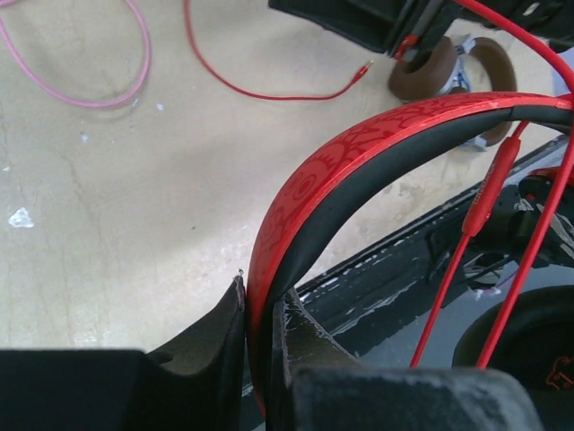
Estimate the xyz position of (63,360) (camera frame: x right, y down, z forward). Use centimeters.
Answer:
(-2.0, 1.3, 3.3)

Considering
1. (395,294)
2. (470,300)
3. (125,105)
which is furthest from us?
(470,300)

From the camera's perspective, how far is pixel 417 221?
0.52 metres

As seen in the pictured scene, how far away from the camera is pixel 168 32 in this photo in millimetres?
360

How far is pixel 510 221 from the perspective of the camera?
507 millimetres

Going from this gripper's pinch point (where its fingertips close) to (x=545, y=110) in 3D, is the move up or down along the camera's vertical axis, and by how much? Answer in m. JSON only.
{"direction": "up", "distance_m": 0.054}

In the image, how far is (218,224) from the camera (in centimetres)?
39.6

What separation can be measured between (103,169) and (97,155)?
0.01 meters

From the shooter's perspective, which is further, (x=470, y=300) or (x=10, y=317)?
(x=470, y=300)

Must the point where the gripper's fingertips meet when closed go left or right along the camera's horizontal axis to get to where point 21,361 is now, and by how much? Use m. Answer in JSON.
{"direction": "left", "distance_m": 0.016}

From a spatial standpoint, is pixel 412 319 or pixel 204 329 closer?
pixel 204 329

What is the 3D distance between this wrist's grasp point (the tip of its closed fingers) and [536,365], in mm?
124

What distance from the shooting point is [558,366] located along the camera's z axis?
16.2 cm

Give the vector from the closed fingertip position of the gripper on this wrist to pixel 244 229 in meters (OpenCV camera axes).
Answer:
(-0.038, -0.012, 0.262)

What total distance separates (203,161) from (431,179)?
0.32 m

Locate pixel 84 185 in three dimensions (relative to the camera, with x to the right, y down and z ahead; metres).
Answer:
(-0.178, -0.026, 0.338)

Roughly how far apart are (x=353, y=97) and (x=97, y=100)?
0.28 m

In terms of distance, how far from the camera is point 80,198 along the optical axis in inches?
13.28

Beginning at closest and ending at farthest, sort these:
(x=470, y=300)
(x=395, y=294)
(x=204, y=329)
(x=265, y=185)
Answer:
(x=204, y=329) < (x=265, y=185) < (x=395, y=294) < (x=470, y=300)

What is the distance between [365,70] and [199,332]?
1.440ft

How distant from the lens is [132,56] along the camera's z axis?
1.140ft

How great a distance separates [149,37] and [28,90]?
11.2 centimetres

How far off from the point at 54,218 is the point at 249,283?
28.3 centimetres

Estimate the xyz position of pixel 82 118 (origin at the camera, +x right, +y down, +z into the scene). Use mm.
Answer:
(-178, -84, 333)

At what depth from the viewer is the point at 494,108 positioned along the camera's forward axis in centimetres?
10.1

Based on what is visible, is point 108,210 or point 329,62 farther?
point 329,62

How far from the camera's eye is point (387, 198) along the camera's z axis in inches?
19.51
